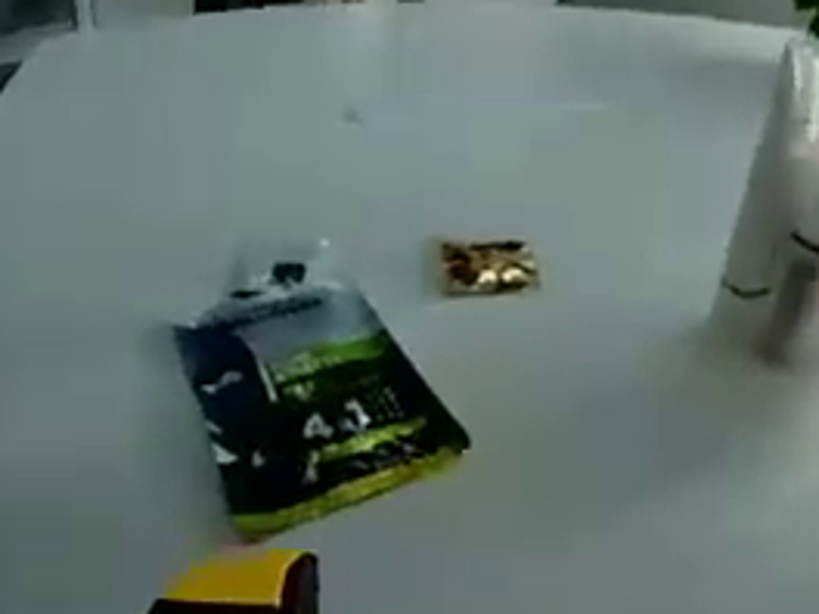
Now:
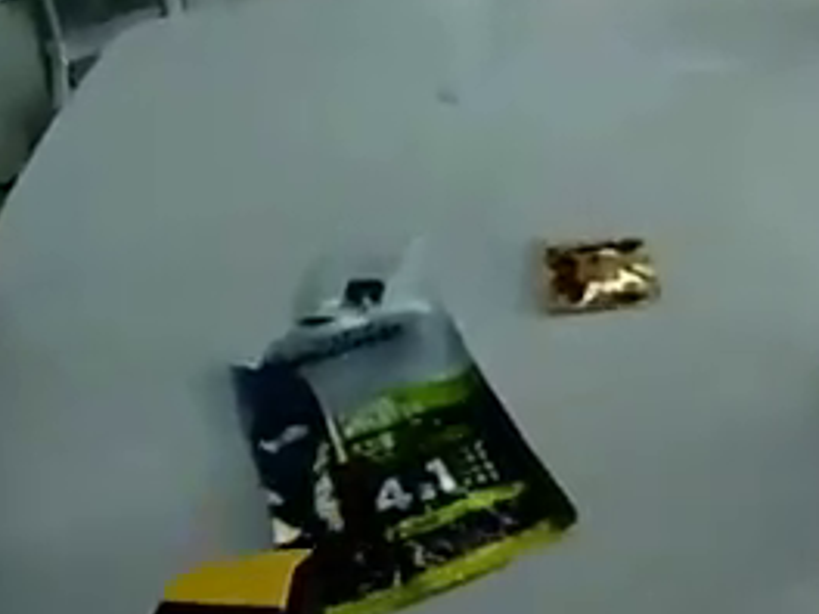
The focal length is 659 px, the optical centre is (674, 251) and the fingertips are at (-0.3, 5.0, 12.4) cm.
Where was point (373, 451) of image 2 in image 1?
[300, 393]
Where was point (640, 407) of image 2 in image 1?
[523, 367]
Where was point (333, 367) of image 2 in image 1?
[262, 329]
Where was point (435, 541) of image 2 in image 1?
[353, 462]
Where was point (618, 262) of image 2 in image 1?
[505, 258]
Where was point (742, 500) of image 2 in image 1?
[610, 439]
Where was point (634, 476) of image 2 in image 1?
[519, 417]
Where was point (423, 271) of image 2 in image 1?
[335, 259]
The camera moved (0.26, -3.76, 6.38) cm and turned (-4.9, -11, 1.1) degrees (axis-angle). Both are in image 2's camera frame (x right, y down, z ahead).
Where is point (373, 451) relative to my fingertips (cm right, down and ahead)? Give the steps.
Same point in image 1: (300, 393)
Lens distortion: large, but it has little effect on this depth
Corrected for the turn = (300, 393) rotated by (4.9, 11, -1.1) degrees = (458, 331)
Disparity in y = 331 - 451 = -120 px
Pixels from centre = 331 - 251 = 80 px
Depth = (focal length * move down - pixels from centre * move ahead) / disparity = (659 * (-3.76) - 80 * 6.38) / (-120) = (-2477.84 - 510.4) / (-120) = -2988.24 / (-120) = 24.9 cm
Right of the camera: about -12.8 cm
Down from the camera: about 8.5 cm
From the fingertips = (right, down, depth) - fingertips = (-12.8, 8.5, 24.9) - (-0.3, 5.0, 12.4) = (-12.5, 3.5, 12.5) cm
Between the fingers? no
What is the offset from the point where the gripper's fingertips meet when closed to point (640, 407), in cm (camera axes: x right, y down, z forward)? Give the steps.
Same point in image 1: (523, 367)
Lens distortion: small
Corrected for the turn = (523, 367) rotated by (4.9, 11, -1.1) degrees = (655, 309)
Disparity in y = 309 - 407 = -98 px
Pixels from centre = 309 - 251 = 58 px
Depth = (focal length * move down - pixels from centre * move ahead) / disparity = (659 * (-3.76) - 58 * 6.38) / (-98) = (-2477.84 - 370.04) / (-98) = -2847.88 / (-98) = 29.1 cm
Right of the camera: about -1.5 cm
Down from the camera: about 7.1 cm
From the fingertips = (right, down, depth) - fingertips = (-1.5, 7.1, 29.1) - (-0.3, 5.0, 12.4) = (-1.2, 2.1, 16.7) cm
Between the fingers? no
